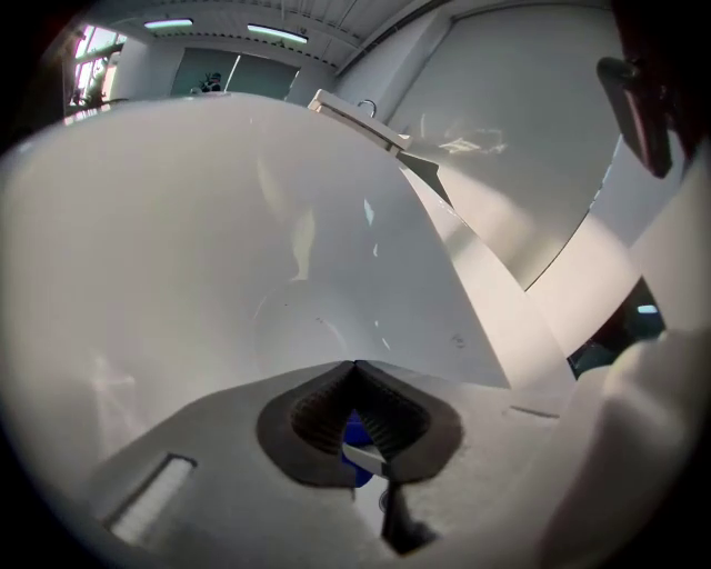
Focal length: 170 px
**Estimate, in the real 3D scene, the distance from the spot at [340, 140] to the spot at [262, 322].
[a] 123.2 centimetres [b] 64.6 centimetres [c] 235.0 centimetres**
b

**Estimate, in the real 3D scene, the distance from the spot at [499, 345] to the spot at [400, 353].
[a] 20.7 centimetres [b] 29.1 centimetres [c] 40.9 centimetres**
b

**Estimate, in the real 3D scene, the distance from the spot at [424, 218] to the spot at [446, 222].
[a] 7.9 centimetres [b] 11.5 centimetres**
a

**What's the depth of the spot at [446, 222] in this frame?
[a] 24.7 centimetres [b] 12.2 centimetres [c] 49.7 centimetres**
c

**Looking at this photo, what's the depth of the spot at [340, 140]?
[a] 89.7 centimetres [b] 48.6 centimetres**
b

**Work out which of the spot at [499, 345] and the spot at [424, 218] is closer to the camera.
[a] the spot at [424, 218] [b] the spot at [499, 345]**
b

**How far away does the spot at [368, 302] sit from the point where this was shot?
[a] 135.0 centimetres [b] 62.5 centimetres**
b

